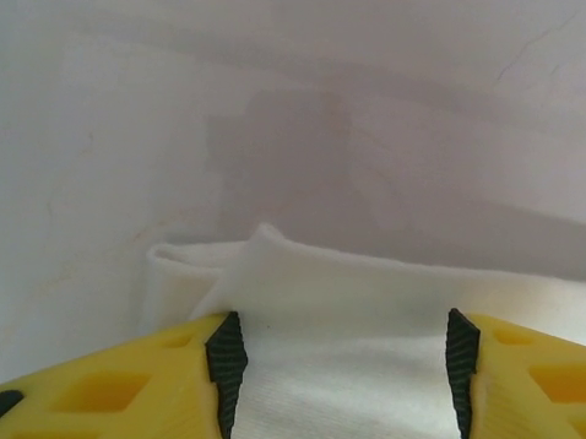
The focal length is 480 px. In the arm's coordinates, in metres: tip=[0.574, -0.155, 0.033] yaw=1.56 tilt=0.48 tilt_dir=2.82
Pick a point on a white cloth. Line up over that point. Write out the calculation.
White cloth: at (346, 330)
Where the gripper would land: (337, 327)
Error right in the picture ≈ 0.002 m
Error up in the picture ≈ -0.001 m
Picture right, in the arm's axes = (cos(yaw), sin(yaw)) = (cos(1.56), sin(1.56)) = (0.011, 1.000)
Picture up, in the arm's axes = (-sin(yaw), cos(yaw)) = (-1.000, 0.011)
Move = error right * picture right + error up * picture up = 0.002 * (0.011, 1.000) + (-0.001) * (-1.000, 0.011) = (0.001, 0.002) m
Goal = tip + move = (0.574, -0.155) + (0.001, 0.002) = (0.575, -0.153) m
Distance to move = sqrt(0.001^2 + 0.002^2) = 0.002 m
Lined up before moving (within 0.02 m)? 0.002 < 0.02, so yes
